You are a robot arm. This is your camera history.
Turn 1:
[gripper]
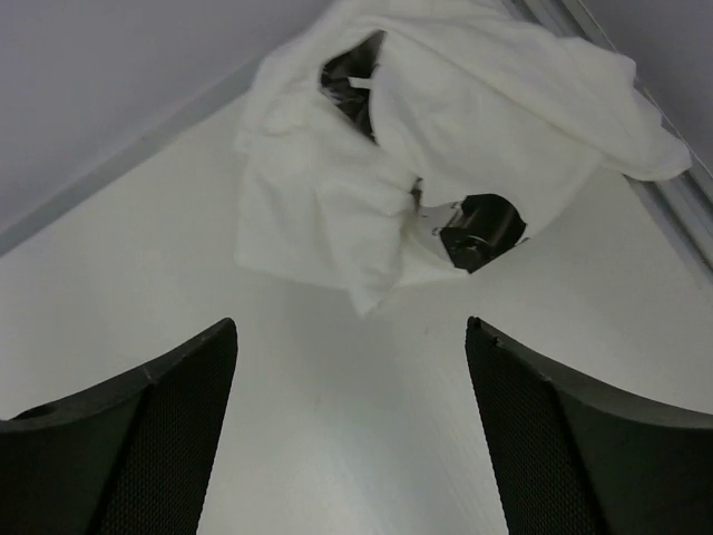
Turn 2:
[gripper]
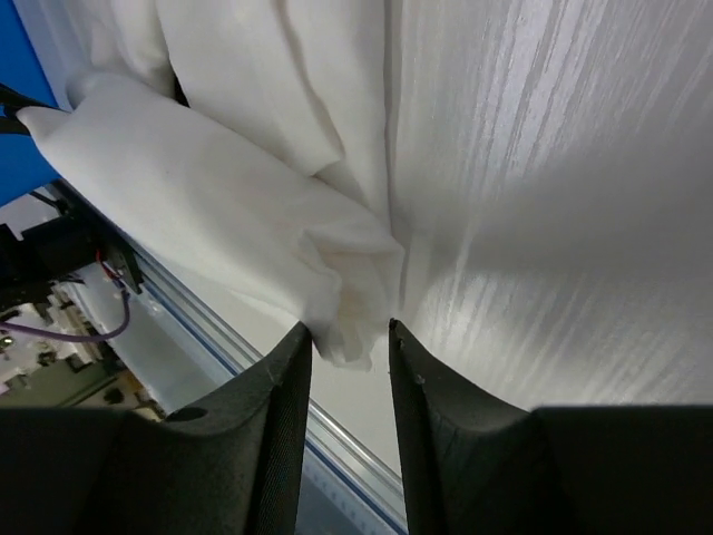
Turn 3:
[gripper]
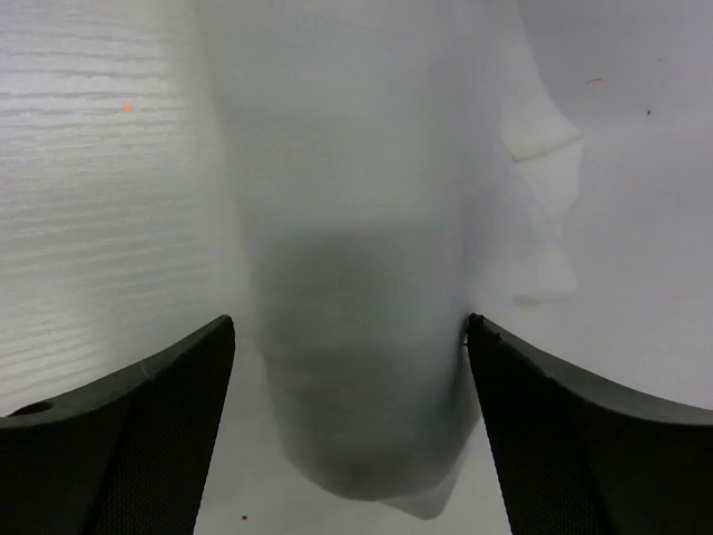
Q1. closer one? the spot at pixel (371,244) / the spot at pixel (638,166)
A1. the spot at pixel (371,244)

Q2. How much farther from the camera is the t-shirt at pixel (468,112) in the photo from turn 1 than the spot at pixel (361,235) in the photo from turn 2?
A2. 140mm

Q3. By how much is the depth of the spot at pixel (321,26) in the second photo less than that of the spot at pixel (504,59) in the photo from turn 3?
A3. 68mm

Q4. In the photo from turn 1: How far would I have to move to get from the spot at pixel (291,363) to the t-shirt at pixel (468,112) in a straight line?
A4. about 236mm

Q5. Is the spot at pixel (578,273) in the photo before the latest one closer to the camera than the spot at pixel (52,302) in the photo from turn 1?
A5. yes

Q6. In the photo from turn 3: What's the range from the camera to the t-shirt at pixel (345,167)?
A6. about 165mm

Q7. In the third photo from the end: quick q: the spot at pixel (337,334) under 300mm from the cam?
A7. no

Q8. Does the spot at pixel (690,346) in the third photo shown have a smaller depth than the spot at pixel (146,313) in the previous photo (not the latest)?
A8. yes

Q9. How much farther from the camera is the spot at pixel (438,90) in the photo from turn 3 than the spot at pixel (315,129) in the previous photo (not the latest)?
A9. 26mm

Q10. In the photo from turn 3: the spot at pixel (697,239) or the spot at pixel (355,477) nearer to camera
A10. the spot at pixel (355,477)

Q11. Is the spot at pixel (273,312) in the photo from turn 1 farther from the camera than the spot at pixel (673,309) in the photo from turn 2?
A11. yes

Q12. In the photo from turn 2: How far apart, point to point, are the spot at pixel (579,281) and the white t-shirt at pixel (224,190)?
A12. about 123mm

